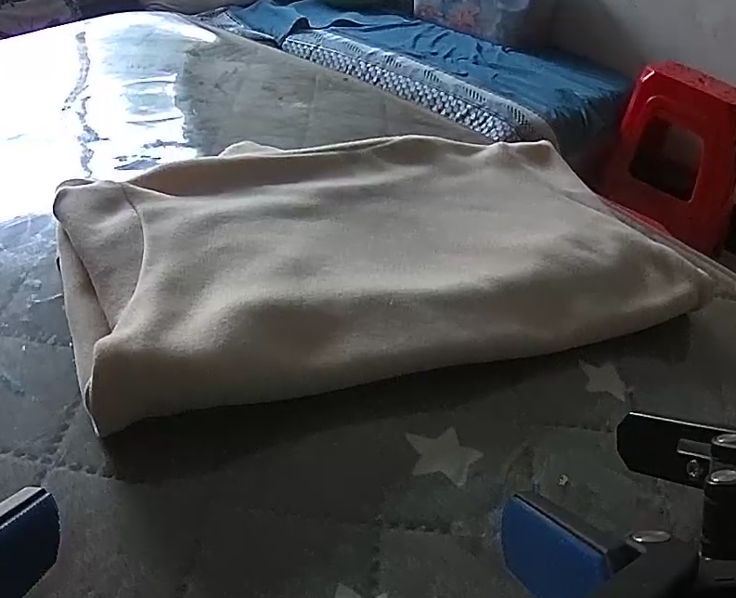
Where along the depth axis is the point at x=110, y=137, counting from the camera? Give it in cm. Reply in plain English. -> The depth of the point at x=110, y=137 is 39.2 cm.
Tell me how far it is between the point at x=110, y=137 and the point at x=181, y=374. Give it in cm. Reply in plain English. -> From the point at x=110, y=137 to the point at x=181, y=374 it is 24.2 cm.
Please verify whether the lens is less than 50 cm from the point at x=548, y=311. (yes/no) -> Yes.
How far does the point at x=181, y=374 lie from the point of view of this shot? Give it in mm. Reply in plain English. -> The point at x=181, y=374 lies at roughly 209 mm from the camera.
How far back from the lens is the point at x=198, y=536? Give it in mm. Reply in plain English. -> Measured from the camera, the point at x=198, y=536 is 188 mm away.
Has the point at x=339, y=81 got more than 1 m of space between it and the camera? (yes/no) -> No.
